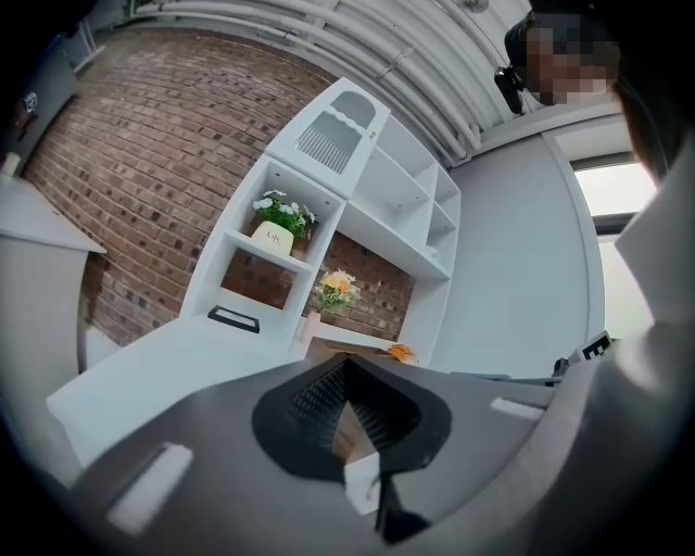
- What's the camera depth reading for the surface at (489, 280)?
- 88.8 centimeters
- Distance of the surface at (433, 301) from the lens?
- 84.8 centimeters
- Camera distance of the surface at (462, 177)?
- 136.6 centimeters
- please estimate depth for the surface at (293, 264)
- 44.8 centimeters
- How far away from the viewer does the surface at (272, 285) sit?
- 68.8 centimeters
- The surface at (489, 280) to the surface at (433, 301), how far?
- 47.2 centimeters
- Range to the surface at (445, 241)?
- 90.6 centimeters
